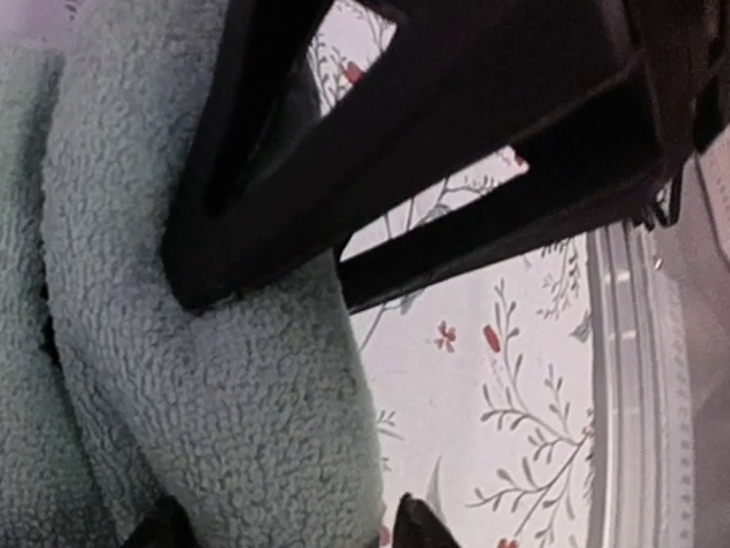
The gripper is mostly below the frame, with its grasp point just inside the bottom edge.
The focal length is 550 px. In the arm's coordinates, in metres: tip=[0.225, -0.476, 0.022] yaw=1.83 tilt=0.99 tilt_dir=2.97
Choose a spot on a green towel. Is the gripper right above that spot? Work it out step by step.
Green towel: pixel (245, 402)
Where the gripper would land: (291, 523)
Error right in the picture ~ -0.017 m
Error up in the picture ~ 0.020 m
Picture right, in the arm's axes = (cos(yaw), sin(yaw)) = (cos(1.83), sin(1.83)) = (-0.256, 0.967)
Picture up, in the arm's axes = (-sin(yaw), cos(yaw)) = (-0.967, -0.256)
Move = error right * picture right + error up * picture up = -0.017 * (-0.256, 0.967) + 0.020 * (-0.967, -0.256) = (-0.015, -0.022) m
Goal = tip + move = (0.225, -0.476) + (-0.015, -0.022) = (0.210, -0.498) m
Distance to move = sqrt((-0.015)**2 + (-0.022)**2) = 0.027 m
Lined up (within 0.02 m)? 0.027 >= 0.02, so no
